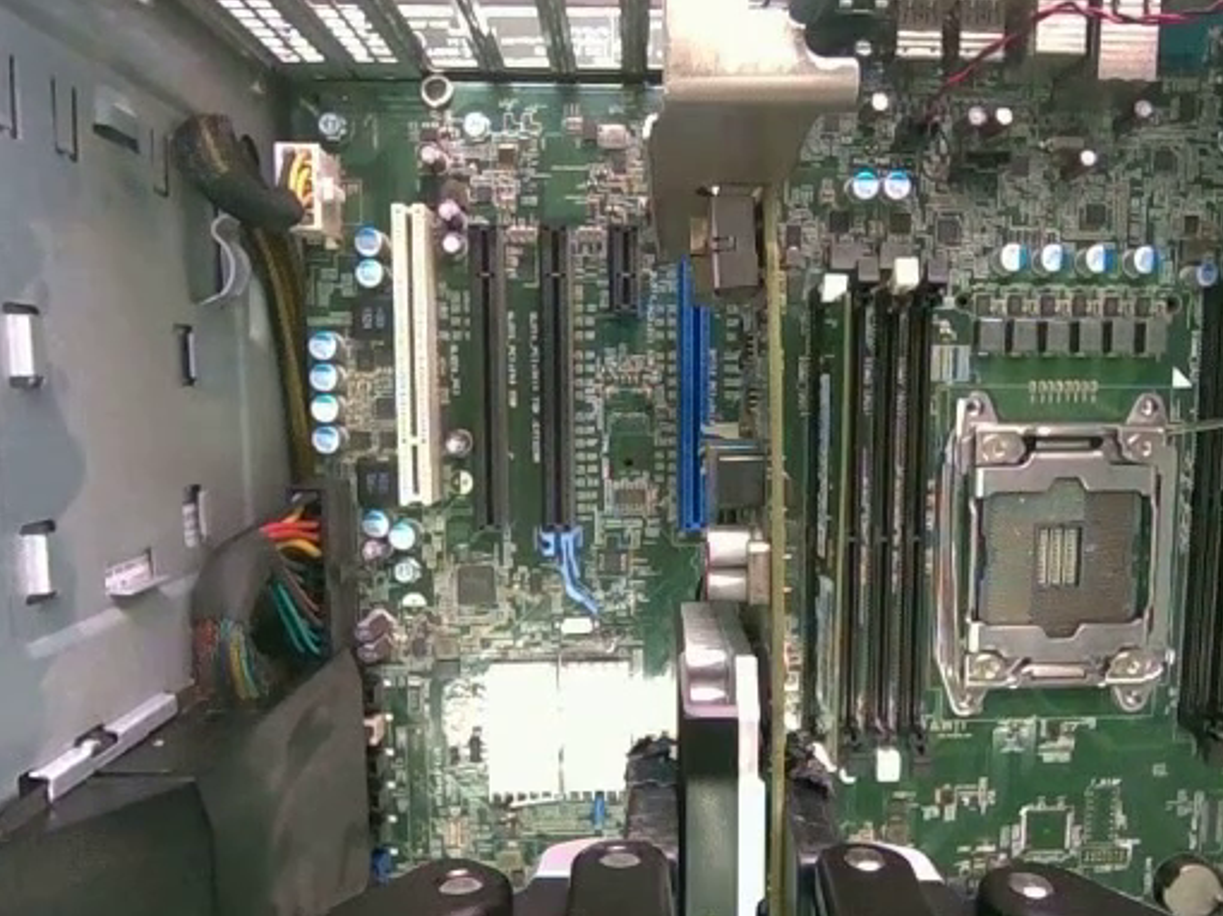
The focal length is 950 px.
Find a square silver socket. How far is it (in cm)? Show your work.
Position in the image: (1058, 552)
Endpoints: (1050, 687), (1059, 426)
Apparent size = sqrt((1059 - 1050)^2 + (687 - 426)^2) = 261 px
Physical size: about 8.3 cm
Depth = focal length * physical size / apparent size = 950 * 8.3 / 261 = 30.2 cm
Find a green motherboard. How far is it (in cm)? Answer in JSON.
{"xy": [564, 727], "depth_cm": 29.5}
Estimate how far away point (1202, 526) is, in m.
0.30
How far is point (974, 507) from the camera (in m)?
0.29
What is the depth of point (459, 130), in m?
0.28
